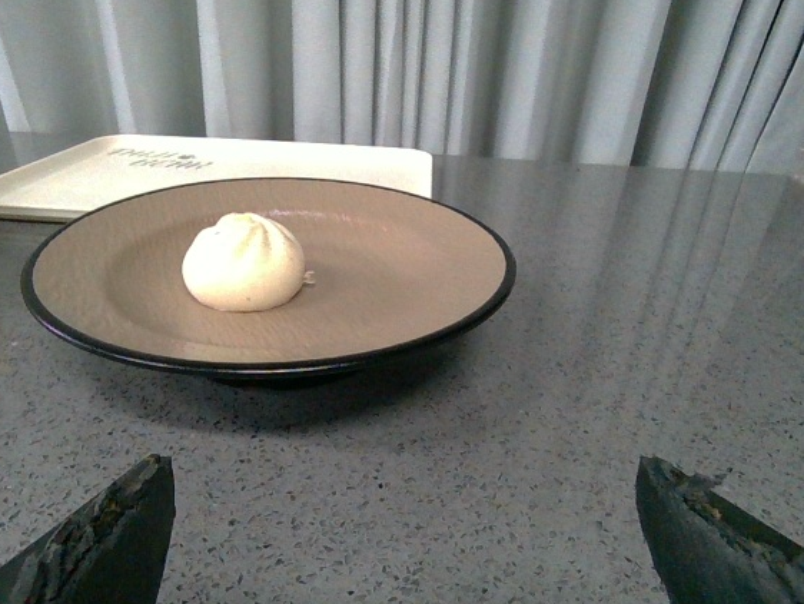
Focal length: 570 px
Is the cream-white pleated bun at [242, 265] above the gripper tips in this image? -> yes
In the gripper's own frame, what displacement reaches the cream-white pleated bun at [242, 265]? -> 5.4 cm left, 2.6 cm down, 15.9 cm forward
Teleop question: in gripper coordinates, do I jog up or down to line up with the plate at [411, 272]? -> down
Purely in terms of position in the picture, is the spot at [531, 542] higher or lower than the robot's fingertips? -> lower
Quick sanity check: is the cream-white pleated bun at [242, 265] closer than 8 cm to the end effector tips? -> no
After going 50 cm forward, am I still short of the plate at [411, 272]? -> no
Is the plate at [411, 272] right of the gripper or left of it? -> right
